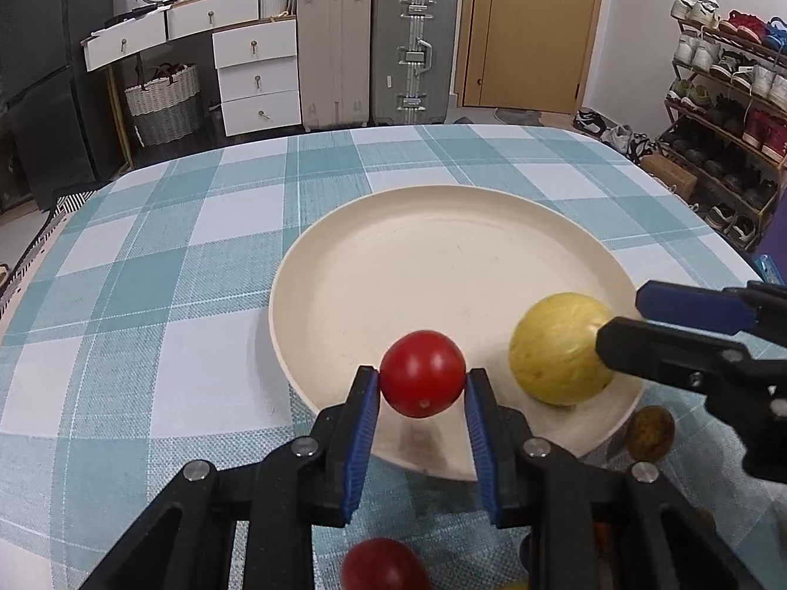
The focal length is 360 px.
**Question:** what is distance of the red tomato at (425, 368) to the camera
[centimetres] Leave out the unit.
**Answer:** 10.7

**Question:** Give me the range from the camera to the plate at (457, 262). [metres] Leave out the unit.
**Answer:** 0.237

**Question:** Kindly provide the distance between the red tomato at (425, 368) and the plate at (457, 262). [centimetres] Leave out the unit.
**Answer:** 13.8

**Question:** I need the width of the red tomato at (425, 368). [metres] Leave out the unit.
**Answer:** 0.028

